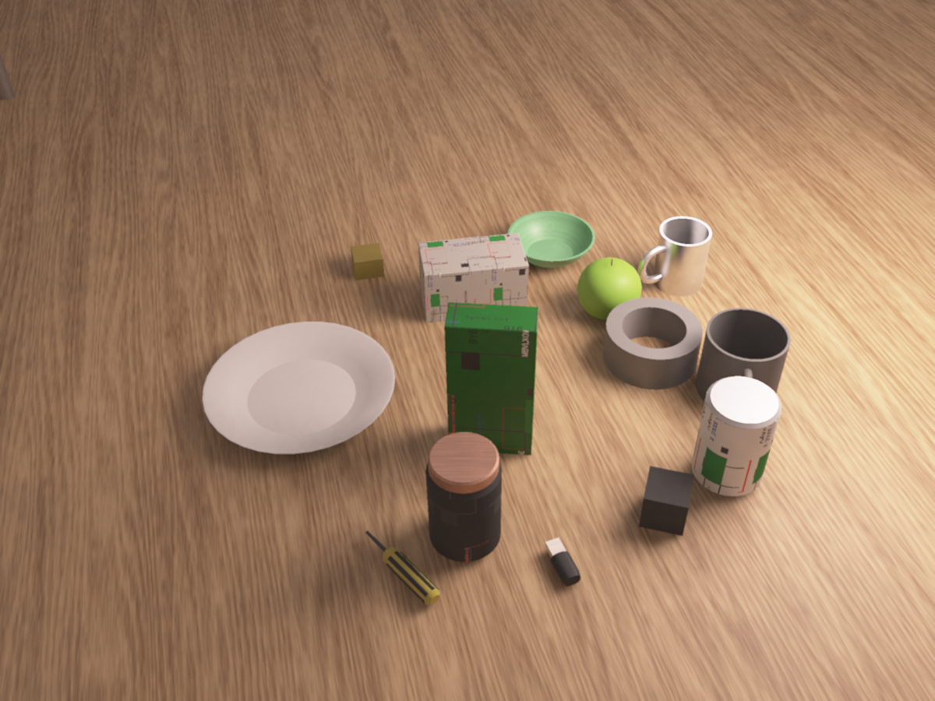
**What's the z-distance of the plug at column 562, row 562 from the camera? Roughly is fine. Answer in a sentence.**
Measured from the camera, the plug at column 562, row 562 is 37 inches away.

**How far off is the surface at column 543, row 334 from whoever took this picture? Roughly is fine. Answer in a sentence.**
The surface at column 543, row 334 appears at a camera distance of 48 inches.

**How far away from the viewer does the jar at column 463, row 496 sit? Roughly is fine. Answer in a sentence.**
The jar at column 463, row 496 lies at roughly 35 inches from the camera.

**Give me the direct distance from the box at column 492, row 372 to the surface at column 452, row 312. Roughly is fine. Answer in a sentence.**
From the box at column 492, row 372 to the surface at column 452, row 312 it is 3 inches.

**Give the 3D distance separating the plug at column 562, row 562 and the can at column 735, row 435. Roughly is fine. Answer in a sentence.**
The 3D distance between the plug at column 562, row 562 and the can at column 735, row 435 comes to 8 inches.

